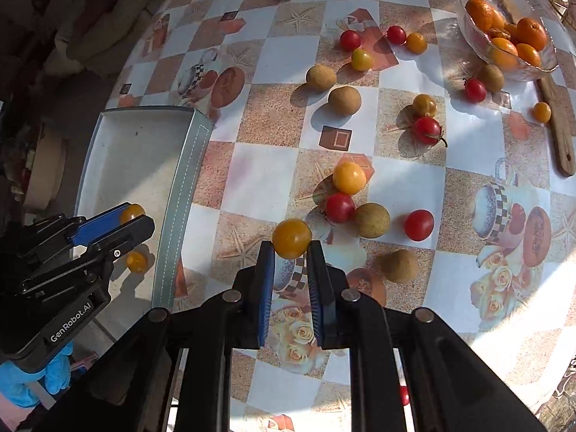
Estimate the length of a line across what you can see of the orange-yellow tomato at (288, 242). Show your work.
Actual size ≈ 2.1 cm
Endpoints: (281, 257), (300, 219)
Size in pixels = sqrt((300 - 281)^2 + (257 - 219)^2) = 42 px
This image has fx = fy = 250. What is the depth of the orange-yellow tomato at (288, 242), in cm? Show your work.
Depth = focal length * actual size / size in pixels = 250 * 2.1 / 42 = 12.5 cm
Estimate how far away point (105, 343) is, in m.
0.236
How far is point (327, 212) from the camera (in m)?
0.176
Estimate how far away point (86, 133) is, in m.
1.337
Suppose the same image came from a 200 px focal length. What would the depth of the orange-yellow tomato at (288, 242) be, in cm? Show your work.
Depth = focal length * actual size / size in pixels = 200 * 2.1 / 42 = 10.0 cm
